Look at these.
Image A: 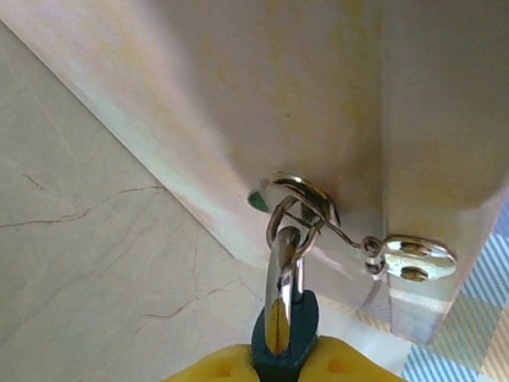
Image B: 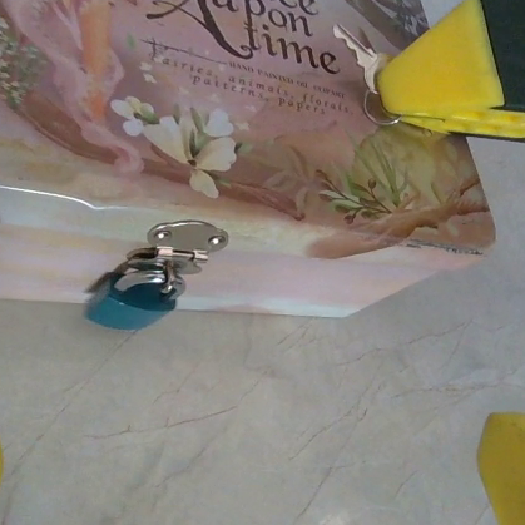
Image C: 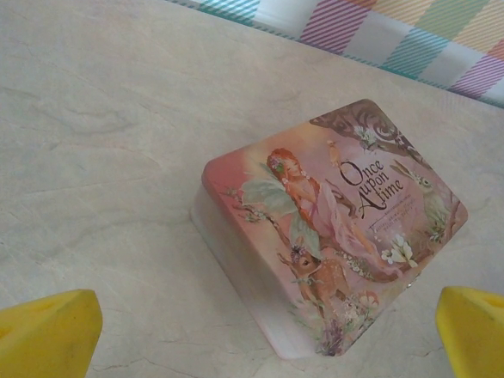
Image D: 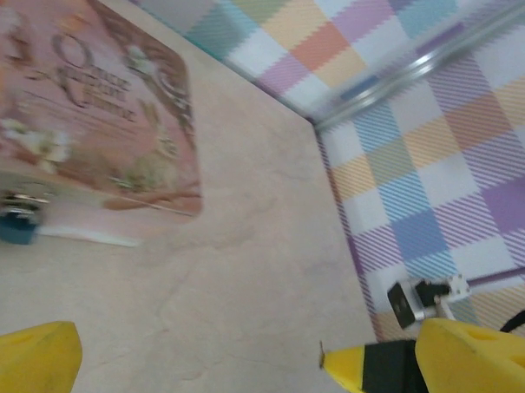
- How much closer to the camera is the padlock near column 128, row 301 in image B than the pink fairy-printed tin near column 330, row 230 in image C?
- 128 millimetres
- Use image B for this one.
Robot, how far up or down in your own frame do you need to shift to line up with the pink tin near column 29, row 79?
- 58 millimetres up
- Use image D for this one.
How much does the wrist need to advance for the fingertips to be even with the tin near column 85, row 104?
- 169 millimetres
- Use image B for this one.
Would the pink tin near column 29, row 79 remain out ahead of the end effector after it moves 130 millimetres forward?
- no
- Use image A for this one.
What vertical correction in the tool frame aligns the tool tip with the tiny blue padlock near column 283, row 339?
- 13 millimetres up
